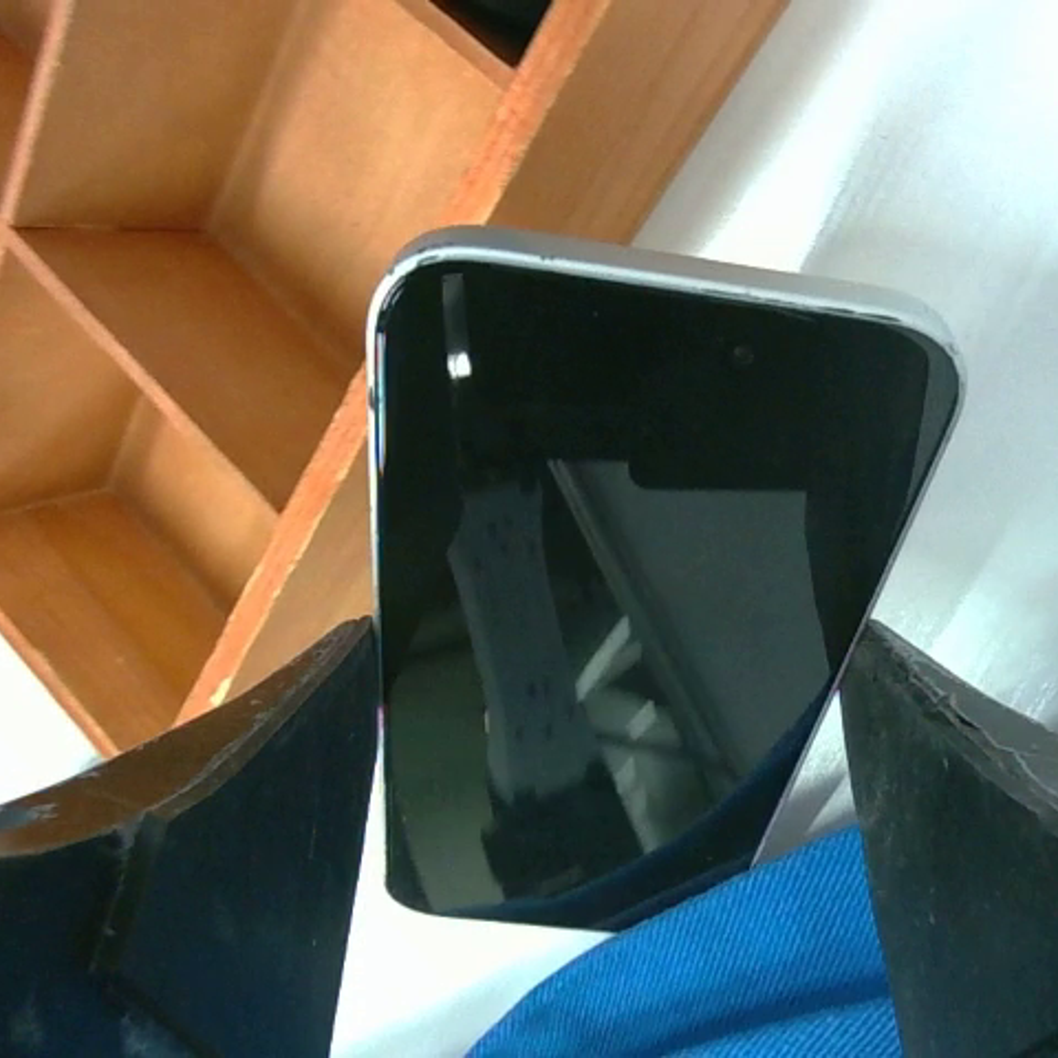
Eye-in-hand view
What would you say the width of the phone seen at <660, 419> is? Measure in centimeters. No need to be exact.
7
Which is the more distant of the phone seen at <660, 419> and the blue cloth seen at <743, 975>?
blue cloth
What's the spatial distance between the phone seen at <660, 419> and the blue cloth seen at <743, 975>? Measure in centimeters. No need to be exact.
12
